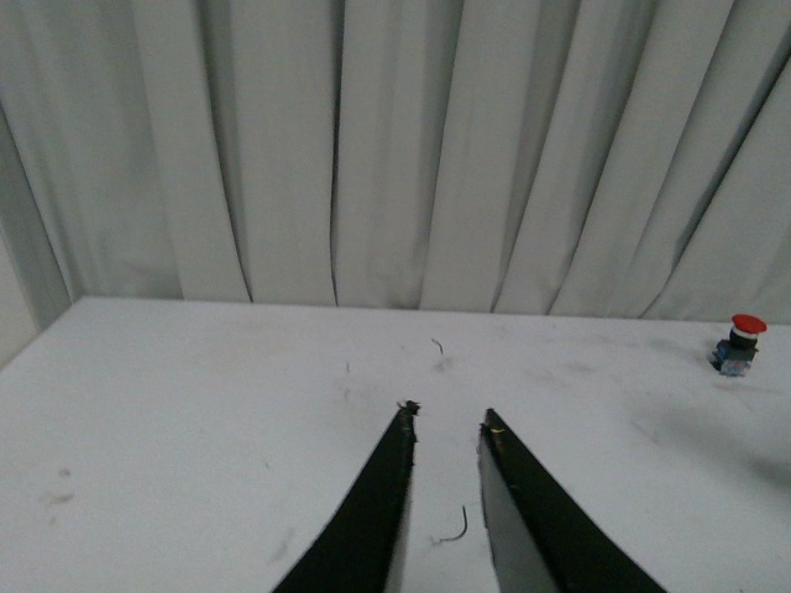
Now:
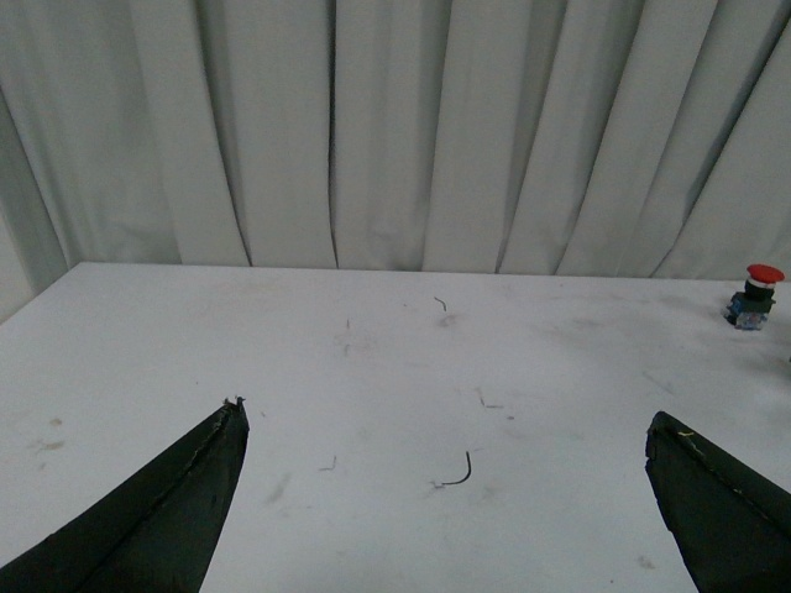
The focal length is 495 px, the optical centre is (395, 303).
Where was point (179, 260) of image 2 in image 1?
[181, 295]
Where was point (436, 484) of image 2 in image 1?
[434, 541]
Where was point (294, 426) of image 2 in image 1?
[297, 478]
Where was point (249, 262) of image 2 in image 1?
[250, 299]
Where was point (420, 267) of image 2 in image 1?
[418, 305]
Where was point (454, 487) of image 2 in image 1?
[451, 543]
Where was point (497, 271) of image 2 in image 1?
[492, 310]
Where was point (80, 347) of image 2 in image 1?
[86, 390]
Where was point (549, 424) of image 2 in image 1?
hidden
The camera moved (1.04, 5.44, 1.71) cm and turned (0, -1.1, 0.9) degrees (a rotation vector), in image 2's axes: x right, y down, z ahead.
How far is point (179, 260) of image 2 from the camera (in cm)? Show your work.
In image 1: (181, 295)
Lens distortion: small
Without the rotation = (181, 295) rotated by (0, 1.1, -0.9) degrees = (192, 298)
Disparity in y = 298 - 260 = 38 px
Pixels from centre = 298 - 303 = -5 px
Depth = (focal length · move down - pixels from centre · move ahead) / disparity = (495 · 5.44 - (-5) · 1.71) / 38 = (2692.8 - (-8.55)) / 38 = 2701.35 / 38 = 71.1 cm
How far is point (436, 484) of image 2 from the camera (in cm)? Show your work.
In image 1: (434, 541)
Lens distortion: small
Without the rotation = (434, 541) rotated by (0, 1.1, -0.9) degrees = (447, 541)
Disparity in y = 541 - 484 = 57 px
Pixels from centre = 541 - 303 = 238 px
Depth = (focal length · move down - pixels from centre · move ahead) / disparity = (495 · 5.44 - 238 · 1.71) / 57 = (2692.8 - 406.98) / 57 = 2285.82 / 57 = 40.1 cm
